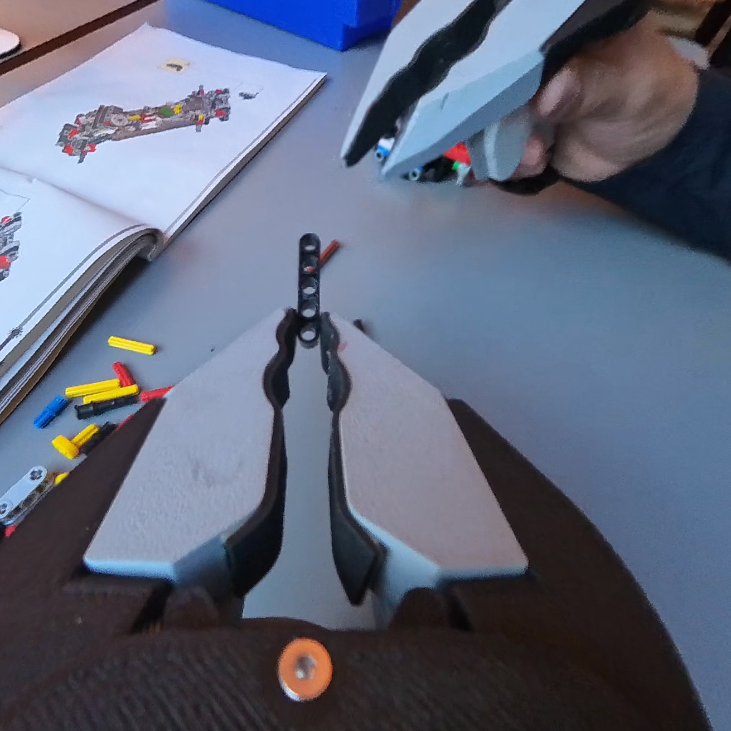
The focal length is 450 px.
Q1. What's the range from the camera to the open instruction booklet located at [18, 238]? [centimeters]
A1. 21.4 centimeters.

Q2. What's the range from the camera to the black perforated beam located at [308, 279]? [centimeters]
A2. 15.0 centimeters.

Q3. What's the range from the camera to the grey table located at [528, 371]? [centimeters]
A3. 24.3 centimeters.

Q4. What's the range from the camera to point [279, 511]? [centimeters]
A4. 7.7 centimeters.

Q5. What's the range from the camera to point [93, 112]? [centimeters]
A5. 31.5 centimeters.

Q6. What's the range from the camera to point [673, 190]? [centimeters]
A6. 28.3 centimeters.

